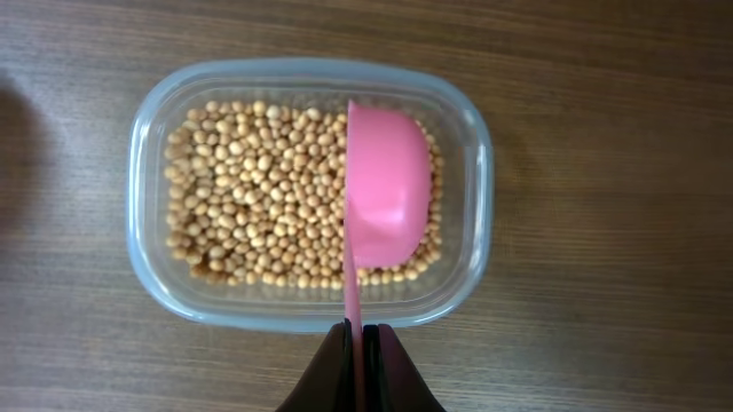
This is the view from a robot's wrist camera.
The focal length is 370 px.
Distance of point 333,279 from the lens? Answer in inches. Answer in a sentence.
Point 333,279 is at a depth of 7.6 in.
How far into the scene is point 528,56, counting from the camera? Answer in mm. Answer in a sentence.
The distance from the camera to point 528,56 is 243 mm.
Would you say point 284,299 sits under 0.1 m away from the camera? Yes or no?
no
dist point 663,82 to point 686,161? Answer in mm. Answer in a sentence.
Between point 663,82 and point 686,161, the distance is 57 mm.
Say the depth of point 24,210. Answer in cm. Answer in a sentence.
Point 24,210 is at a depth of 22.2 cm.
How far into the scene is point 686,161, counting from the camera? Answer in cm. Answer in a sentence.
Point 686,161 has a depth from the camera of 25.4 cm.
